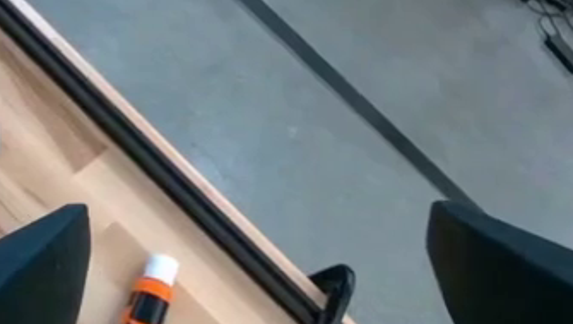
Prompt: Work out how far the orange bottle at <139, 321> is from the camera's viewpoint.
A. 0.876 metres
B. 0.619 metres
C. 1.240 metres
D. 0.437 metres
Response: D. 0.437 metres

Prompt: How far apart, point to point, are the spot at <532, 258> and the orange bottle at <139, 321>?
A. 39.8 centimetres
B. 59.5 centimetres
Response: A. 39.8 centimetres

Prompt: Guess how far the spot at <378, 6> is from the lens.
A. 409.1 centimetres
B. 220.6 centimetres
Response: B. 220.6 centimetres

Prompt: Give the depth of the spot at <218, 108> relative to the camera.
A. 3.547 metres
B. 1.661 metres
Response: B. 1.661 metres

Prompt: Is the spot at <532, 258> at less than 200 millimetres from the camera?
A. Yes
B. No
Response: A. Yes

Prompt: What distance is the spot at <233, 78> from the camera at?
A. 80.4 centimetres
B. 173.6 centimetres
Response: B. 173.6 centimetres

